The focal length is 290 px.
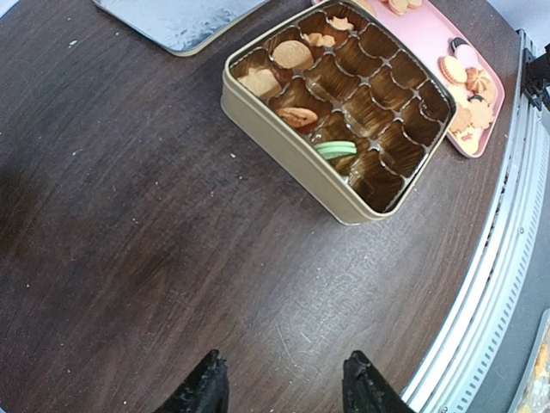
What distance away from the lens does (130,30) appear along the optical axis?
244 millimetres

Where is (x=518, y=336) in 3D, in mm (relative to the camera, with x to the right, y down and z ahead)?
(355, 182, 309)

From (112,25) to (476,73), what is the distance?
0.492 meters

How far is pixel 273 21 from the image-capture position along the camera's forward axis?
0.934 feet

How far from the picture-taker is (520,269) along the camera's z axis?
324 millimetres

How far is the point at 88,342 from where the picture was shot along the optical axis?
197 millimetres

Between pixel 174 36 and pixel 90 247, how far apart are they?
22.5 cm

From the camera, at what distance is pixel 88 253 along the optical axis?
0.687ft

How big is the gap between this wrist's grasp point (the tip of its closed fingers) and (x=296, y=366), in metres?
0.167

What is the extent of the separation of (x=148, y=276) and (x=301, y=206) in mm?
147

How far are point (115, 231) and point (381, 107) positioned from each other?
10.15 inches

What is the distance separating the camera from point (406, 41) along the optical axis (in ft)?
1.070

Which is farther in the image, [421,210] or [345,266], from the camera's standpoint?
[421,210]

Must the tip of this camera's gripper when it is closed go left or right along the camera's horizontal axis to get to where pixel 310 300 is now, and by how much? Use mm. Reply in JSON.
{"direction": "right", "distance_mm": 24}

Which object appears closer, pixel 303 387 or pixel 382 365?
pixel 303 387

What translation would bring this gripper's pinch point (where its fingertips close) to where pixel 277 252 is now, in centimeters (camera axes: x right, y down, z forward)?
(-0.6, -2.1, 15.5)

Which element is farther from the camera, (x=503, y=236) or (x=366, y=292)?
(x=503, y=236)

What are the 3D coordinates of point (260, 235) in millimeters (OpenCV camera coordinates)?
(-19, 17, 247)

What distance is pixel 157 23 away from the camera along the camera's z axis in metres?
0.249

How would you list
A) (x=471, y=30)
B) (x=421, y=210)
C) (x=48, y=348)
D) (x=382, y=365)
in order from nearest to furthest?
1. (x=48, y=348)
2. (x=382, y=365)
3. (x=421, y=210)
4. (x=471, y=30)

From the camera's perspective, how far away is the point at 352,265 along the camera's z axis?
10.36 inches

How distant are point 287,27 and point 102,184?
21.7 cm

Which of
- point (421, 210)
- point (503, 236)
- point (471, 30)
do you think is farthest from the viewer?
point (471, 30)

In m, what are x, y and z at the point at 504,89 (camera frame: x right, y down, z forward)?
(0.403, -0.229, 0.384)

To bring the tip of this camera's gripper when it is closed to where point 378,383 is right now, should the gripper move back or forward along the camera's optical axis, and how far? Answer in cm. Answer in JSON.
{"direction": "back", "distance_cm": 2.4}

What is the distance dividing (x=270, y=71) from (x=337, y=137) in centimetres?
8.2

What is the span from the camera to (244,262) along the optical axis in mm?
241
